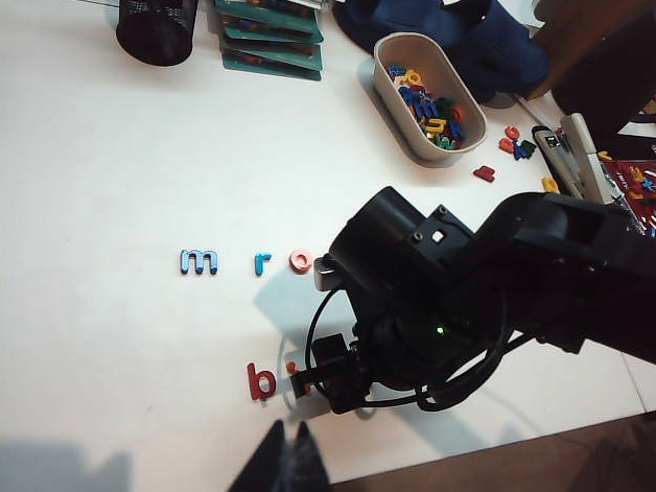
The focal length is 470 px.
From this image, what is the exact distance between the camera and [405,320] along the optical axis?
0.287 m

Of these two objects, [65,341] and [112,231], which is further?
[112,231]

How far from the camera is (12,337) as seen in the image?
37.9cm

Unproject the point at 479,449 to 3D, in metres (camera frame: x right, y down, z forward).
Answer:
(0.152, 0.204, 0.474)

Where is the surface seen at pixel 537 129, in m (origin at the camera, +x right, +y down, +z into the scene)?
(0.337, -0.189, 0.763)

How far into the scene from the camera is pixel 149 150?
498mm

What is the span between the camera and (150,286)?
17.11 inches

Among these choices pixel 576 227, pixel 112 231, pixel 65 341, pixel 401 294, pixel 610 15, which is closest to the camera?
pixel 576 227

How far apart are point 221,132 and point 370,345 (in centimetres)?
31.4

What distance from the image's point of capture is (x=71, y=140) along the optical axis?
0.473 m

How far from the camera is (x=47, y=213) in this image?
432 mm

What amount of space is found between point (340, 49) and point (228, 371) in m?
0.482

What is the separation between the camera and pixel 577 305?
8.61 inches

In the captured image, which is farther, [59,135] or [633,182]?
[633,182]

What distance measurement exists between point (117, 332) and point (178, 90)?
0.288 metres

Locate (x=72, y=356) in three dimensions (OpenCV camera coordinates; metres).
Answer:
(-0.206, 0.089, 0.387)

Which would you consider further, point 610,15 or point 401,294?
point 610,15

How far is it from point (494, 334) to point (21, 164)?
0.435 m

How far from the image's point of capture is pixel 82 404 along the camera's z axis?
375 millimetres

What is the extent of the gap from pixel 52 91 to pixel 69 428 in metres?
0.332

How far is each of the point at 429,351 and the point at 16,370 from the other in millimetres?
314

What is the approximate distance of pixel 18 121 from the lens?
46.1 centimetres

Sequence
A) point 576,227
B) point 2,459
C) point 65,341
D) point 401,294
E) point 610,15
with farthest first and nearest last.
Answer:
point 610,15
point 65,341
point 2,459
point 401,294
point 576,227
